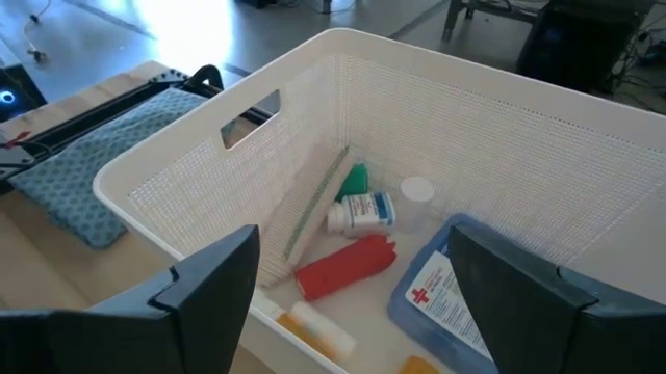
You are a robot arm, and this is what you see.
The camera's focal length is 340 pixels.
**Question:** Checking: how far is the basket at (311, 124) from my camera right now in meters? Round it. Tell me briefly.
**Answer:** Looks like 0.40 m.

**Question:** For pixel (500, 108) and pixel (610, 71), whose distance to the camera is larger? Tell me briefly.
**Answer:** Pixel (610, 71), by depth.

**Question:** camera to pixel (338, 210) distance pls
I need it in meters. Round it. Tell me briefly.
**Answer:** Looks like 0.40 m.

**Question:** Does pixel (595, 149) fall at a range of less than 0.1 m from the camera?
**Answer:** No

